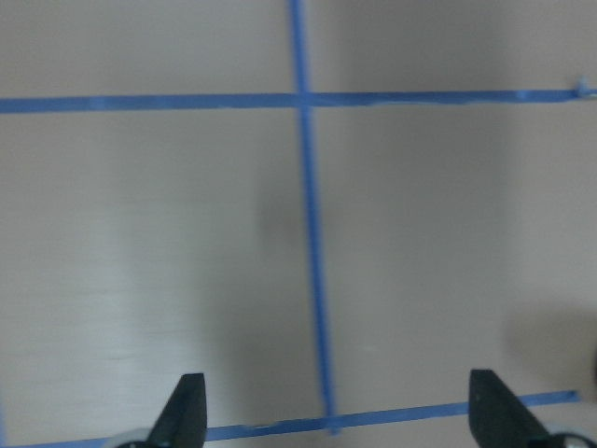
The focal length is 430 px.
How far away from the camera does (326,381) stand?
0.328 m

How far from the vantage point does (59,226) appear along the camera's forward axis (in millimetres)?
300

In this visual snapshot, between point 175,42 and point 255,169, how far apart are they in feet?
0.335

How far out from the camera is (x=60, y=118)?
0.295 m

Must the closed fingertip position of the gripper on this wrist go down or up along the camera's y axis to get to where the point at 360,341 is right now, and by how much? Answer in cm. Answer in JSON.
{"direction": "down", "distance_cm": 3.0}

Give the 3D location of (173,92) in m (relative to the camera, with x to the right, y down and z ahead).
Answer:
(-0.088, -0.093, 0.301)

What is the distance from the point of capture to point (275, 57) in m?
0.307

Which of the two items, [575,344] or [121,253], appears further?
[575,344]

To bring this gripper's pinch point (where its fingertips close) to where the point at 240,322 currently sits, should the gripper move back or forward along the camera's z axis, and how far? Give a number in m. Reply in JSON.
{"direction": "forward", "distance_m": 0.158}

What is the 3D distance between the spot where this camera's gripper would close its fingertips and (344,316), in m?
0.168

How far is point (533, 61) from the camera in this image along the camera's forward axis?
32.7 centimetres

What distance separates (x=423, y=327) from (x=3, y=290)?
0.305 metres

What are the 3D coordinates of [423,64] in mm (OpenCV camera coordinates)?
(90, -118, 318)

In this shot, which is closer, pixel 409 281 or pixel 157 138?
pixel 157 138

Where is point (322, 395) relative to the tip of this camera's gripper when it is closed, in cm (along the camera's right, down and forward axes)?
(0.4, 7.1, 16.9)

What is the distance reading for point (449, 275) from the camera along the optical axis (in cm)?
33.3

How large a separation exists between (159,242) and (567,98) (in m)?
0.327

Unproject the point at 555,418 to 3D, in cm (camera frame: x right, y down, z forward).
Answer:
(20.8, 15.8, 35.2)

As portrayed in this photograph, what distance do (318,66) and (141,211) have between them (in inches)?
6.40

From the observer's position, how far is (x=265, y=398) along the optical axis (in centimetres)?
32.4

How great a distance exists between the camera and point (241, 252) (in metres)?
0.315

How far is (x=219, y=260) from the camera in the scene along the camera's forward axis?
313mm

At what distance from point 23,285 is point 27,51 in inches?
6.25

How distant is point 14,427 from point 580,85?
19.32 inches
